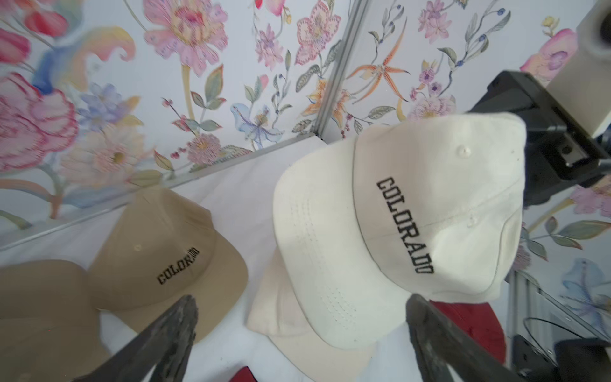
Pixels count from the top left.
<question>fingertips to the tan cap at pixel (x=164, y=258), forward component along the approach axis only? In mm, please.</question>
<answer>166</answer>
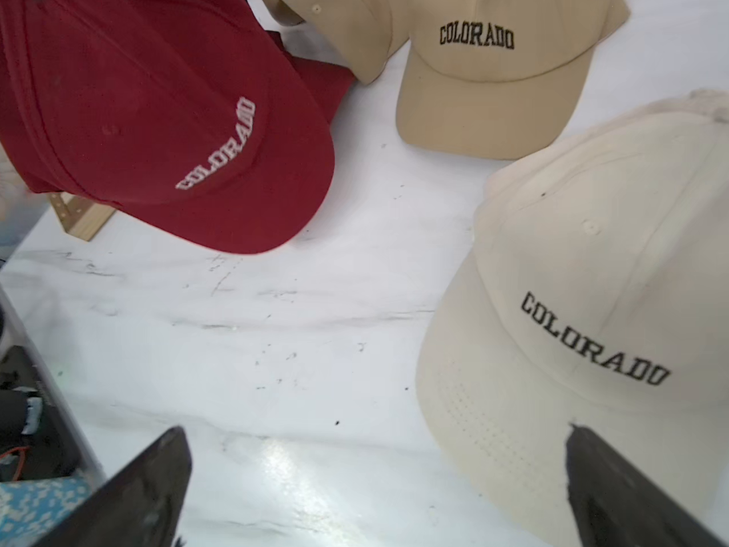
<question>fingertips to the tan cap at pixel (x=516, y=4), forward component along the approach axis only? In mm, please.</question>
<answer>310</answer>
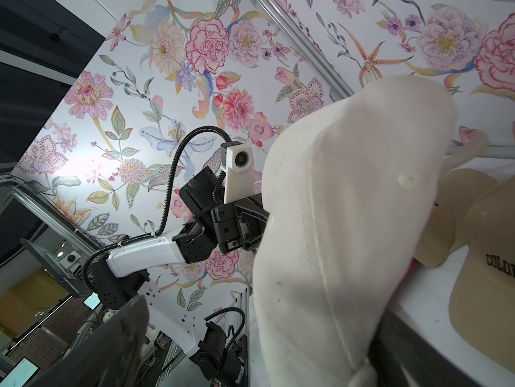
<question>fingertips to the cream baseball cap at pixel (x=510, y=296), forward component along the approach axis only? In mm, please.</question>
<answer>120</answer>
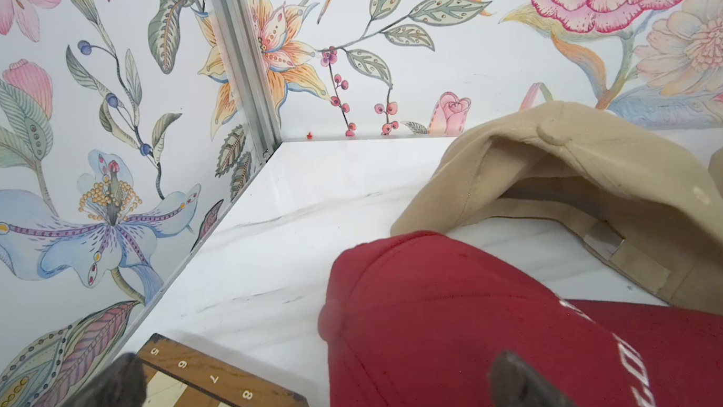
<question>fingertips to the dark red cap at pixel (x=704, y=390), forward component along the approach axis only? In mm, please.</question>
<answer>34</answer>
